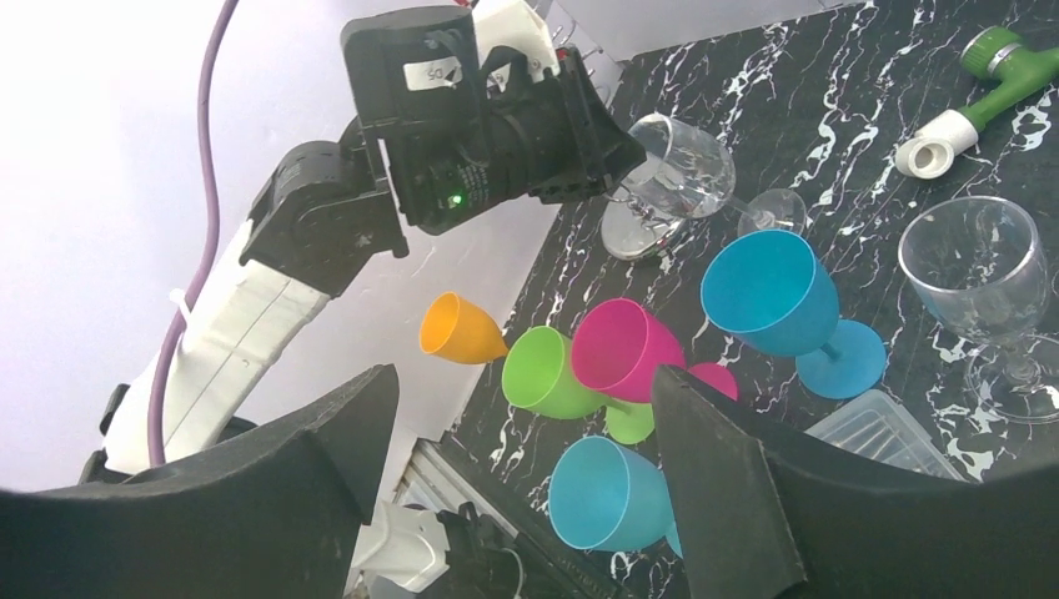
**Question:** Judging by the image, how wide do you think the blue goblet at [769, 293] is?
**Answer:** Somewhere near 69 millimeters.

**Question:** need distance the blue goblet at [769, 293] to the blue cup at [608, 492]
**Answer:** It comes to 213 millimeters.

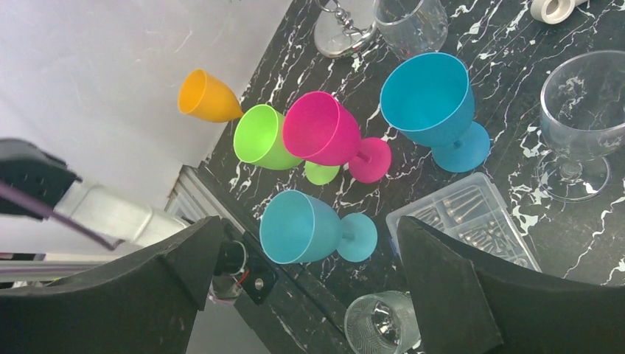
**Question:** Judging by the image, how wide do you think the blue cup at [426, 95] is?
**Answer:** Somewhere near 77 millimeters.

